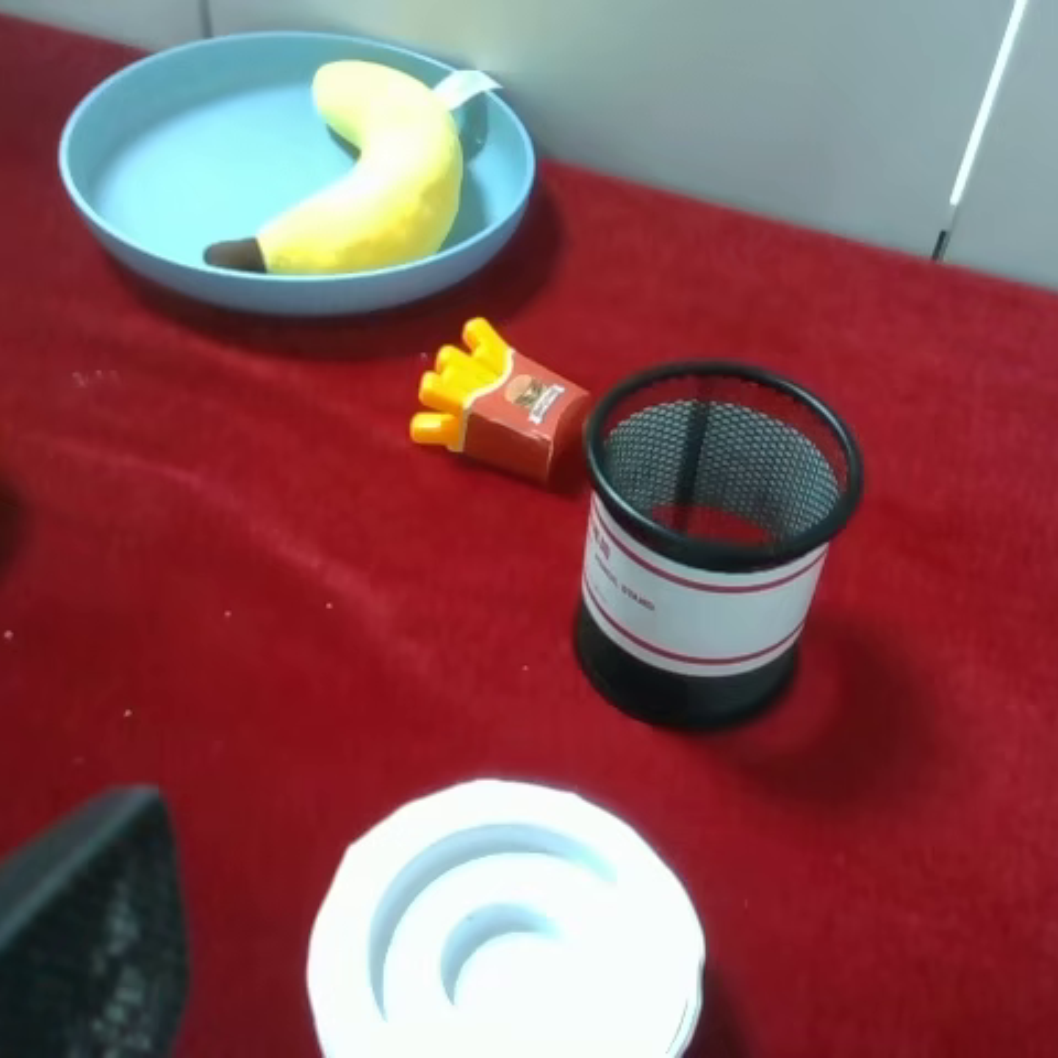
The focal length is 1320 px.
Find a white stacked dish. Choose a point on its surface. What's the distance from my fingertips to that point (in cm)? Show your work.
Where the fingertips would meet: pixel (698, 878), depth ≈ 12.0 cm
White stacked dish: pixel (508, 933), depth ≈ 37.7 cm
Forward = object depth - fingertip depth = 37.7 - 12.0 = 25.7 cm
Right of the fingertips ≈ -4.4 cm
Down from the fingertips ≈ 8.1 cm
Straight-line distance = sqrt(forward^2 + right^2 + down^2) = sqrt(25.7^2 + (-4.4)^2 + 8.1^2) = 27.3 cm
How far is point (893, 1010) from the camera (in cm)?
39.4
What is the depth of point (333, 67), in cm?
67.4
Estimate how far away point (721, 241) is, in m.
0.669
